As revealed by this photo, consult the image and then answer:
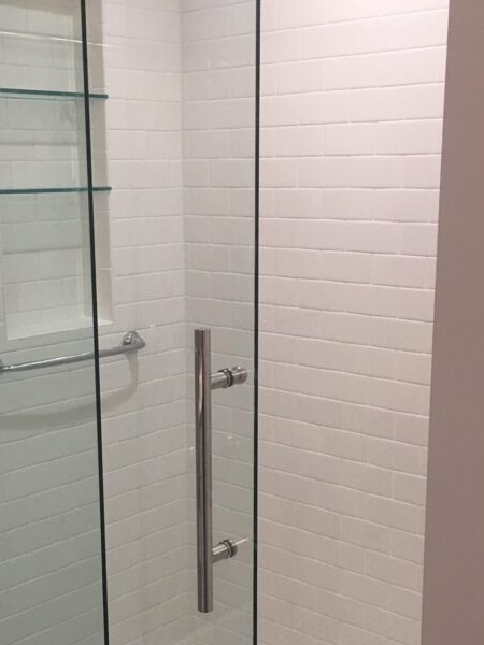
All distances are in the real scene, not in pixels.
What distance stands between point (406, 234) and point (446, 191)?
134cm

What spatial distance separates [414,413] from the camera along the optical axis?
243 centimetres

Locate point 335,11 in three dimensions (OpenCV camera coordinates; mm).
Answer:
(235, -790, 2499)

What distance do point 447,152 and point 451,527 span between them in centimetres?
43

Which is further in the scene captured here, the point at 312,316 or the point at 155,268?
the point at 312,316

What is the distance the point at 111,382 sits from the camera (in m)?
1.96

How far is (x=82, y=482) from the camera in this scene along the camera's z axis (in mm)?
1908

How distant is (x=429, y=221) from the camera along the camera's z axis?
236 cm

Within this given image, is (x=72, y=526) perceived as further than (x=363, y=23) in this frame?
No

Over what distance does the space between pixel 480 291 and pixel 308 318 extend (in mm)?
1577

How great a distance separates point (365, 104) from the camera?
246 cm

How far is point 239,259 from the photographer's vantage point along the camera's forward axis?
66.1 inches

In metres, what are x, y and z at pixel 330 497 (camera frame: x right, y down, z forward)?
(0.25, 0.49, 2.63)

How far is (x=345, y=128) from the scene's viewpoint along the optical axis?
98.5 inches

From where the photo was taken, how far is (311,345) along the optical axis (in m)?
2.63

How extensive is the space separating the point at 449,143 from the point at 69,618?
1355 millimetres

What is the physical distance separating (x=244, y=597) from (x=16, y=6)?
4.06 feet

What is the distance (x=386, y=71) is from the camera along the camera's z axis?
2.41 meters

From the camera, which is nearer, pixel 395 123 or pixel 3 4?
pixel 3 4

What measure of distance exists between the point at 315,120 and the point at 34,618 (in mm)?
1453

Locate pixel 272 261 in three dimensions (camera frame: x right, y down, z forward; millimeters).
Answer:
(86, -170, 2705)
